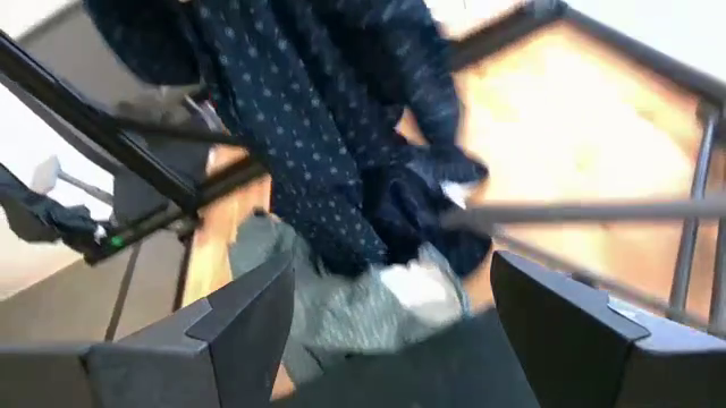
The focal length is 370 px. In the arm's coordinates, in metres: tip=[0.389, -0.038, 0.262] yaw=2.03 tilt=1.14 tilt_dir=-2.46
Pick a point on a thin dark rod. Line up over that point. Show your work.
Thin dark rod: pixel (689, 234)
Where the gripper would land: below the image
Gap right in the image: about 0.170 m
Gap up in the image: about 0.125 m
Image right, in the arm's axes = (cos(yaw), sin(yaw)) = (cos(2.03), sin(2.03)) = (-0.443, 0.896)
Image up, in the arm's axes = (-sin(yaw), cos(yaw)) = (-0.896, -0.443)
Move = gap right * image right + gap up * image up = 0.170 * (-0.443, 0.896) + 0.125 * (-0.896, -0.443) = (-0.187, 0.097) m
Target = tip + move = (0.389, -0.038) + (-0.187, 0.097) = (0.202, 0.059) m
Length of the move = sqrt((-0.187)^2 + 0.097^2) = 0.211 m
Lined up to begin with (within 0.02 m)? 0.211 >= 0.02, so no
